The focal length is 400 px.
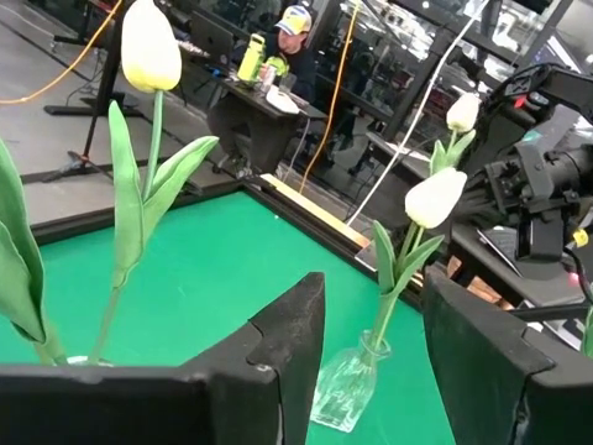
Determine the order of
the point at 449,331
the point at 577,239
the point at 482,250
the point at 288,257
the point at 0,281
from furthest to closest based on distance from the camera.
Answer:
1. the point at 482,250
2. the point at 288,257
3. the point at 577,239
4. the point at 0,281
5. the point at 449,331

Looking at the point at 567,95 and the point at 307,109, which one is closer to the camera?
the point at 567,95

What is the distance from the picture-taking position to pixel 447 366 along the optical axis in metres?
0.08

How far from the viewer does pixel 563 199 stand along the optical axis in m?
0.38

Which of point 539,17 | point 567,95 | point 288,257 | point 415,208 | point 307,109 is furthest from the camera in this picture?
point 539,17

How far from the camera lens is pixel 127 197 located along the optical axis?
0.23 metres

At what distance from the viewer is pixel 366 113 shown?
11.536 ft

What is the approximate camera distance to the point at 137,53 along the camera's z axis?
0.731 ft

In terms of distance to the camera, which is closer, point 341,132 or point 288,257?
point 288,257

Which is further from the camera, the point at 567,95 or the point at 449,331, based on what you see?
the point at 567,95

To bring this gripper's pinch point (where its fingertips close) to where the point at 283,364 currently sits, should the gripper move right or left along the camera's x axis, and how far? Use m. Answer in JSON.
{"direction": "left", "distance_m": 0.021}

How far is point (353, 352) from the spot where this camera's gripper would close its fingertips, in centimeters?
34.4

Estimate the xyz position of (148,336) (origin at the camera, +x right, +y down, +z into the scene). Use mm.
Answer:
(-155, 121, 436)

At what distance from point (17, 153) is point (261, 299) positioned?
204.9cm

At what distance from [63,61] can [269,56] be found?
1.85 meters

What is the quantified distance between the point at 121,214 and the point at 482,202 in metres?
0.34

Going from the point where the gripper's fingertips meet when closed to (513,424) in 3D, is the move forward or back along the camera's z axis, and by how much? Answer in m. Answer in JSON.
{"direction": "back", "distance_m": 0.051}

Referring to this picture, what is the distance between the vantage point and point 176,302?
1.625 ft

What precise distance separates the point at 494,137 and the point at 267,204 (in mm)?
446

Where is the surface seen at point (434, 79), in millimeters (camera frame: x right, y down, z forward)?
(425, -440, 1203)

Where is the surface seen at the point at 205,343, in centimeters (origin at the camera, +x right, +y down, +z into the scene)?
(-10.1, 13.6, 45.9)

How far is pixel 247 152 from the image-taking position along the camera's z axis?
2874 millimetres

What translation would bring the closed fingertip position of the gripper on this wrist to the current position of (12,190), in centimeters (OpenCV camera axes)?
(-12.6, -3.2, 5.2)

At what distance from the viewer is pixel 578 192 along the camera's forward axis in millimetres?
387

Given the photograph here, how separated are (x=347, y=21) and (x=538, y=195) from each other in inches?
136.91

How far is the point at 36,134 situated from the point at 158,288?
2.27 m

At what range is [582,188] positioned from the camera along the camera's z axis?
386 millimetres
